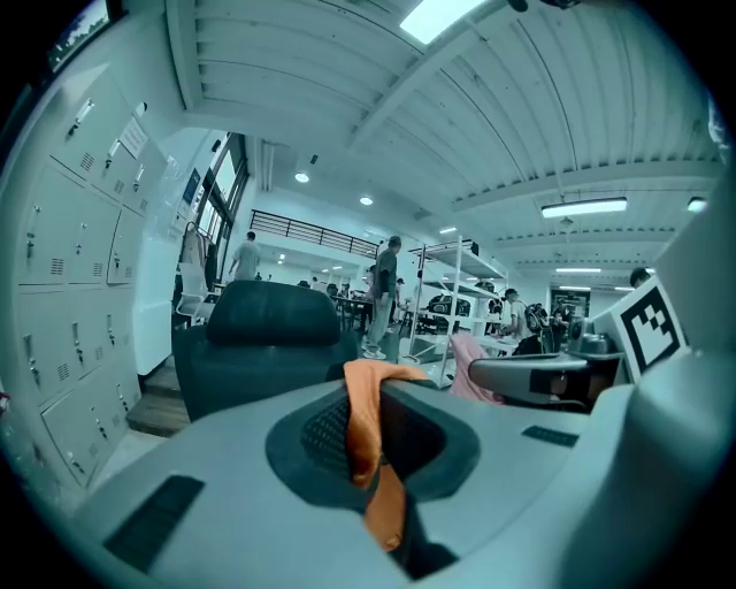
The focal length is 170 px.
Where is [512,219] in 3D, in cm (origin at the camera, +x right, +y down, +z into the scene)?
(267.2, -140.2, 253.6)

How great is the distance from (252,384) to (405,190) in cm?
259.5

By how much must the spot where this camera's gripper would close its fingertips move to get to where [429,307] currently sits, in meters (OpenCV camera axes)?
(0.807, 0.120, 2.122)

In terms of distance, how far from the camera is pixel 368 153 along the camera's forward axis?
1769 mm

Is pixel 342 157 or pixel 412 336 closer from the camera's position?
pixel 342 157

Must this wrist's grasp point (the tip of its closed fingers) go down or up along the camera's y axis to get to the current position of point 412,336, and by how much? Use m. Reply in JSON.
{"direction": "down", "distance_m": 0.520}

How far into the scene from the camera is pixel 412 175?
210.8cm

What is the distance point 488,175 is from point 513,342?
7.344 feet

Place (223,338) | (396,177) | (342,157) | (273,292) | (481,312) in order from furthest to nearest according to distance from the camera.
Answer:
(481,312) > (396,177) > (342,157) > (273,292) > (223,338)

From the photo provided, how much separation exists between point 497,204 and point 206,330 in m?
3.140

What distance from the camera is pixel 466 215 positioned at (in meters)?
2.821

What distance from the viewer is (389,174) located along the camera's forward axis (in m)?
1.989

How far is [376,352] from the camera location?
223.3 cm

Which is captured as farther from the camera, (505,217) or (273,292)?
(505,217)

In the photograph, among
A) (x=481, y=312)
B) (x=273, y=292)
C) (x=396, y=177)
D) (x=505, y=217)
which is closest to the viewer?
(x=273, y=292)

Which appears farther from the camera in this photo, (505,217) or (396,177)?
(505,217)

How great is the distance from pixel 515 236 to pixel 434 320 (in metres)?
3.012

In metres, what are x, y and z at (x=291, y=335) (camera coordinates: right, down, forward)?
(-0.210, 0.112, 0.451)

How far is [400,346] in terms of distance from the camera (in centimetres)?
227.8

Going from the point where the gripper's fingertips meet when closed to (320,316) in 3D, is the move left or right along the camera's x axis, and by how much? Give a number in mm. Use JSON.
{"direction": "left", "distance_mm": 144}

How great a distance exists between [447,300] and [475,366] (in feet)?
7.027

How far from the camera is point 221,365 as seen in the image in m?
0.339

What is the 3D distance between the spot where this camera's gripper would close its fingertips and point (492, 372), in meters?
0.103

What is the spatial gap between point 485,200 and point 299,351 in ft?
9.633

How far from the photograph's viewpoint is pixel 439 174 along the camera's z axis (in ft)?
6.492

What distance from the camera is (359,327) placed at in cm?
430.9

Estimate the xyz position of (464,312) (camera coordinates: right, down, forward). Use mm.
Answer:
(1364, 251, 2288)
